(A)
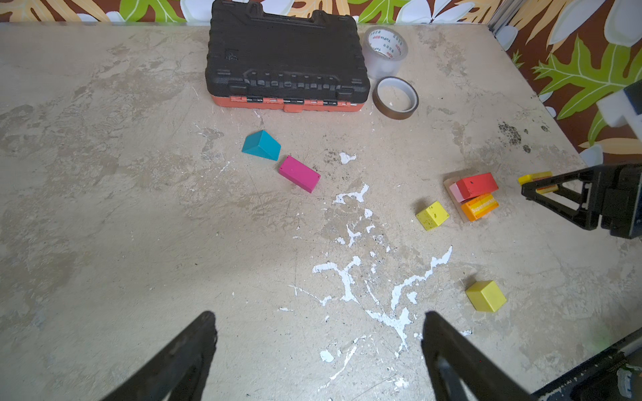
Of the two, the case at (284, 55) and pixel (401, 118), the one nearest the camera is the case at (284, 55).
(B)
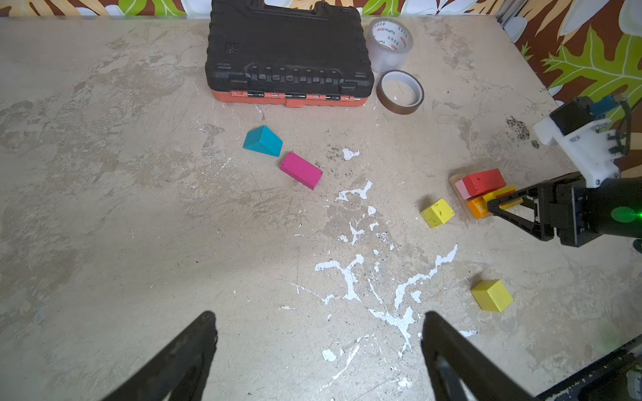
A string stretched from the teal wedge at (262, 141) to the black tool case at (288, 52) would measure 14.6 centimetres.
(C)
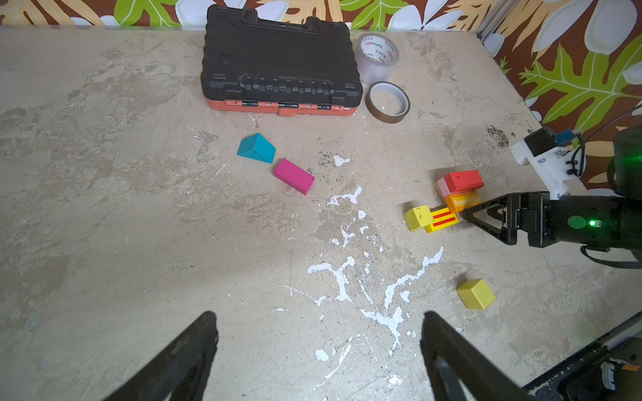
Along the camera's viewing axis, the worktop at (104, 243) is 28.3 centimetres out.
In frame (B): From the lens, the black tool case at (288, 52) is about 36.0 centimetres away.
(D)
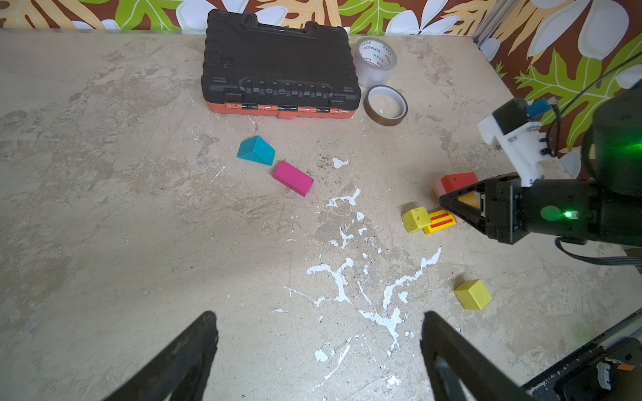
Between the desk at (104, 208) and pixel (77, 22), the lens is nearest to the desk at (104, 208).
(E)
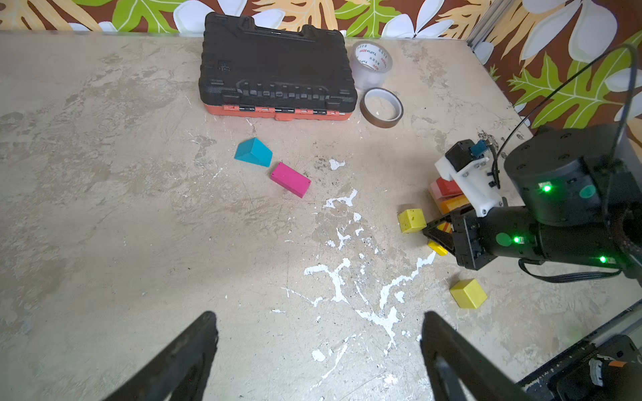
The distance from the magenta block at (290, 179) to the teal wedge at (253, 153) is 6.9 centimetres.
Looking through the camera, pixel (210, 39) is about 38.5 centimetres away.
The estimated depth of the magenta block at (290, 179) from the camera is 36.0 centimetres.
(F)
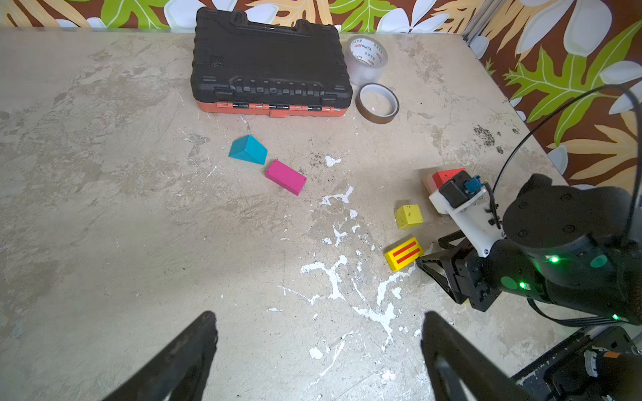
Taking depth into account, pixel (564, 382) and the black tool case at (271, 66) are 64.1 centimetres apart.
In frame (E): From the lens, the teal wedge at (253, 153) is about 35.3 centimetres away.
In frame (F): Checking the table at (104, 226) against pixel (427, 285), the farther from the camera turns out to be pixel (427, 285).
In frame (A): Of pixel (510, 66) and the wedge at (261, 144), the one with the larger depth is pixel (510, 66).
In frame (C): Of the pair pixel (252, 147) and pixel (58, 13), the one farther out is pixel (58, 13).
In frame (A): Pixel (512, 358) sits 31.7 centimetres from the camera.
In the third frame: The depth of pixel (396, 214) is 37.9 centimetres.
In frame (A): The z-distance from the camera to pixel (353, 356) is 28.3 centimetres.
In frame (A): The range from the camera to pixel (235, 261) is 29.9 centimetres.
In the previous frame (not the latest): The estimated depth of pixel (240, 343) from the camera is 27.6 centimetres.
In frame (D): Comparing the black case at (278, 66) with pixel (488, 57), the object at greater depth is pixel (488, 57).
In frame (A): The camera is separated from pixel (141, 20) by 44.6 centimetres.
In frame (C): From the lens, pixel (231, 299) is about 28.8 centimetres away.
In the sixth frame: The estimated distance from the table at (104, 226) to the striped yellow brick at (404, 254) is 41.9 centimetres.
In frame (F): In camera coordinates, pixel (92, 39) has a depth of 39.8 centimetres.
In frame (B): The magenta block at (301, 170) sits 33.9 centimetres from the camera.
